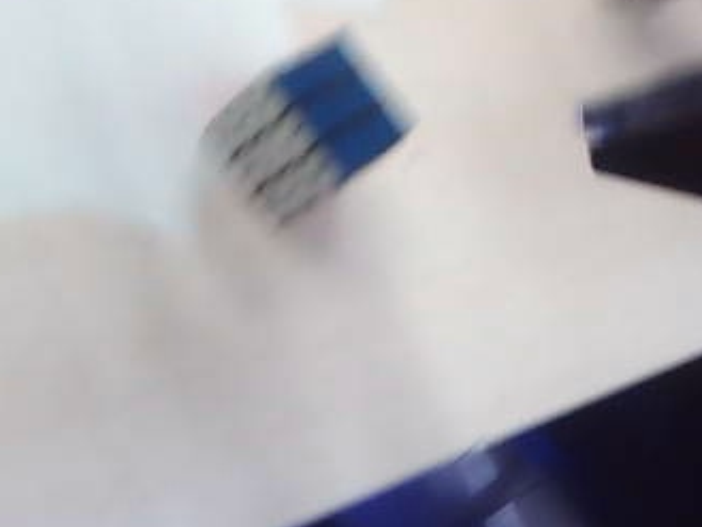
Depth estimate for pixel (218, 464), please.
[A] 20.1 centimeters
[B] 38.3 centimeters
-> B
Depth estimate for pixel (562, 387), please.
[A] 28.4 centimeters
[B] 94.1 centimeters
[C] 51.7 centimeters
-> C
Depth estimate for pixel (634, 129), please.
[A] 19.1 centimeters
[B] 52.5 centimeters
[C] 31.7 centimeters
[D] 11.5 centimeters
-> C
